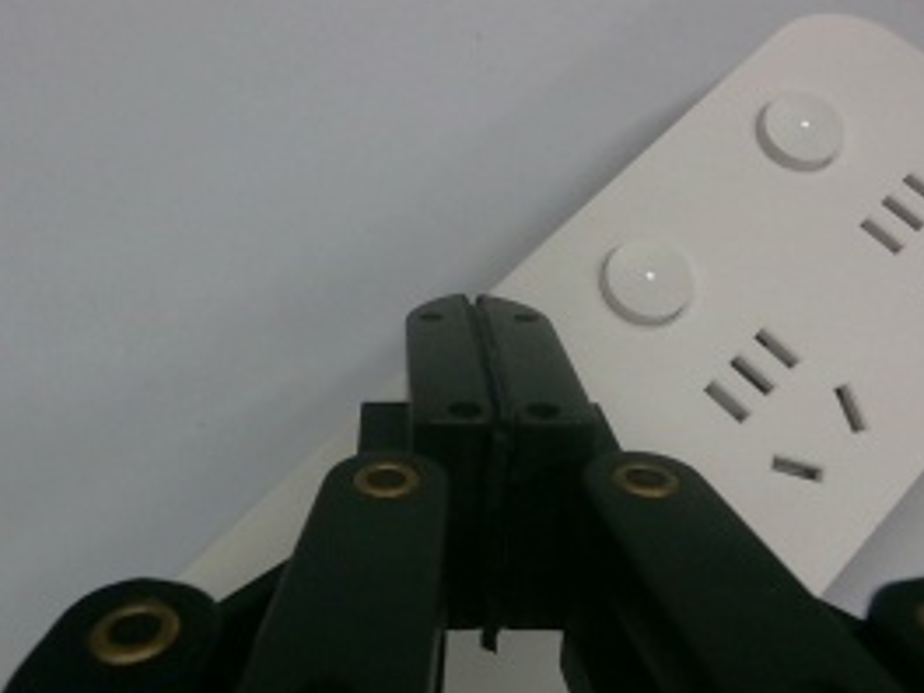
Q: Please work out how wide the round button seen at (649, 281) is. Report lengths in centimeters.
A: 1.5 centimeters
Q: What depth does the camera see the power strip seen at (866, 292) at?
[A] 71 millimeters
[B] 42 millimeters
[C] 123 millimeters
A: [C]
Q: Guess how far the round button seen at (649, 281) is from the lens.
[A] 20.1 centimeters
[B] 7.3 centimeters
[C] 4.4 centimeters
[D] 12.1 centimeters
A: [D]
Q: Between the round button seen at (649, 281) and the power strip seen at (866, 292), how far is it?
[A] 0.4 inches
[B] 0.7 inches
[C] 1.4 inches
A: [C]
